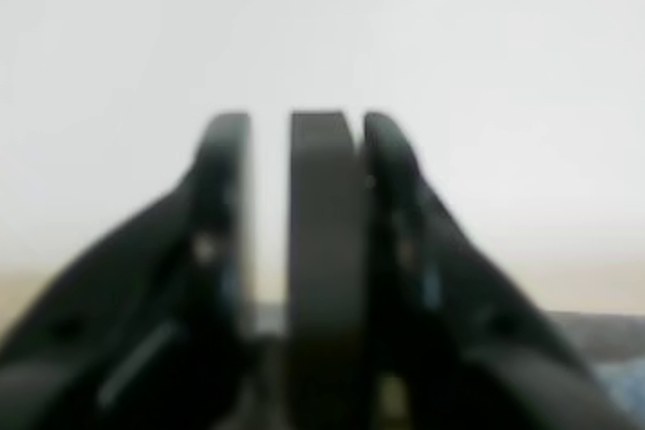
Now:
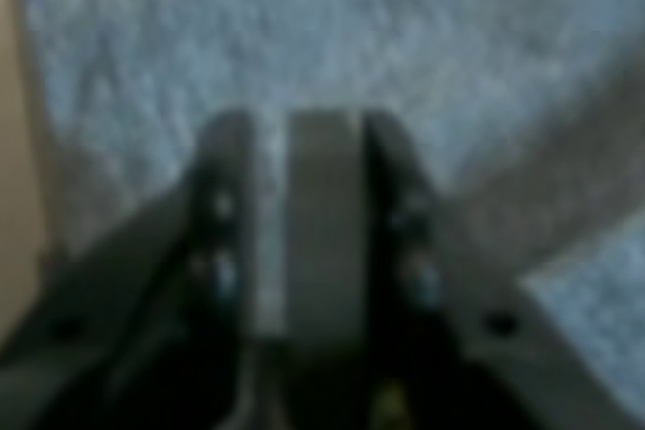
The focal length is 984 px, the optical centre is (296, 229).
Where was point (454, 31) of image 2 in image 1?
out of view
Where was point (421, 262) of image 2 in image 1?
on the gripper
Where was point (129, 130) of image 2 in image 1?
out of view
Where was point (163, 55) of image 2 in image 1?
out of view
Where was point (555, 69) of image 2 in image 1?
out of view
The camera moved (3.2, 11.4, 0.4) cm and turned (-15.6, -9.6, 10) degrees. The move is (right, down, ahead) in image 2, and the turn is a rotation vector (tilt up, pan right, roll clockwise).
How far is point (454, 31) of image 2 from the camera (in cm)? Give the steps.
Same point in image 1: out of view, so can't triangulate
Depth ≈ 17.3 cm
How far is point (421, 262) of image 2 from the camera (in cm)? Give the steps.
Same point in image 1: it moves with the camera, so can't triangulate
Depth ≈ 9.7 cm
